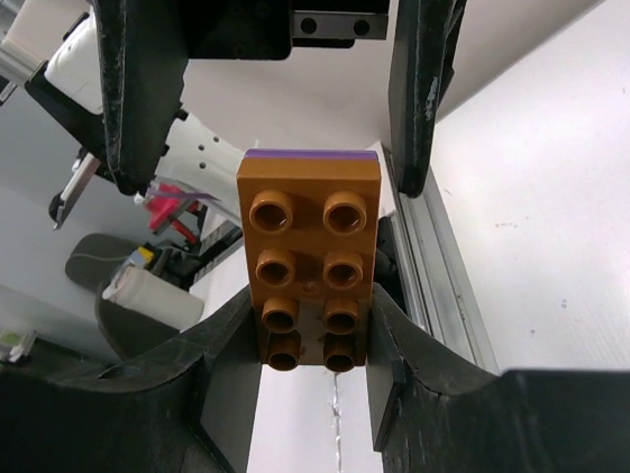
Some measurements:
The camera sees the brown lego near [309, 263] at a depth of 10.6 cm.
Looking through the camera, pixel [328, 144] is about 81.0 cm away.
The range from the camera to pixel [9, 278] is 242.9 cm.
The z-distance from the camera to pixel [366, 272] is 10.7 cm.
The depth at pixel [70, 470] is 4.6 cm.
